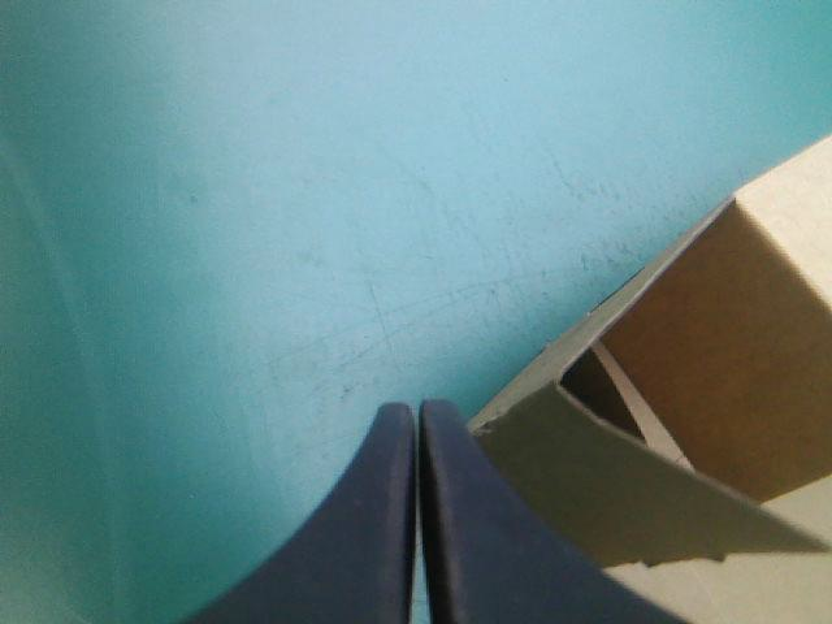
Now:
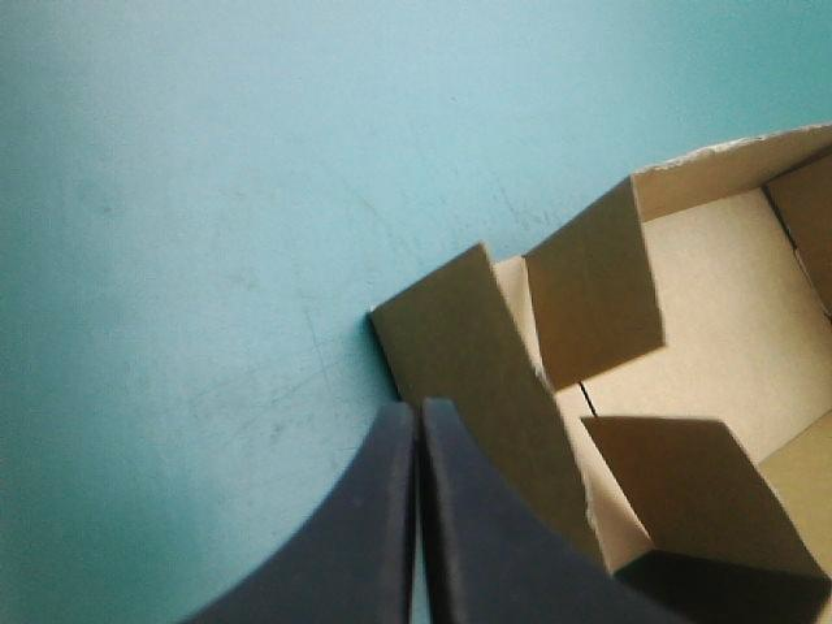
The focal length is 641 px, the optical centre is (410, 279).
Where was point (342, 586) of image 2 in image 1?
on the gripper
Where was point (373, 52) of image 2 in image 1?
[427, 40]
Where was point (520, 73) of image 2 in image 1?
[573, 50]
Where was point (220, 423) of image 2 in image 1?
[295, 384]
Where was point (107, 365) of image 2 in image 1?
[197, 334]
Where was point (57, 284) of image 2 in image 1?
[154, 264]
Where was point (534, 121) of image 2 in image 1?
[588, 96]
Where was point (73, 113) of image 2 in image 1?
[161, 115]
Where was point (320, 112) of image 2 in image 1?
[378, 100]
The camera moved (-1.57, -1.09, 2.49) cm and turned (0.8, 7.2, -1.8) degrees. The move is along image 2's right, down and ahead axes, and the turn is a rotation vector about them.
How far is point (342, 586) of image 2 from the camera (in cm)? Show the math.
Same point in image 1: it moves with the camera, so can't triangulate
Estimated depth ~ 6.4 cm
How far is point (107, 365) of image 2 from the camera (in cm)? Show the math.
Same point in image 1: (197, 334)
Lens distortion: small
Corrected for the turn = (197, 334) rotated by (-0.8, -7.2, 1.8) degrees = (101, 338)
Parallax in y = 338 - 365 = -27 px
Pixels from centre = 338 - 279 = 59 px
Depth = (focal length * move down - pixels from centre * move ahead) / parallax = (641 * (-1.09) - 59 * 2.49) / (-27) = (-698.69 - 146.91) / (-27) = -845.6 / (-27) = 31.3 cm
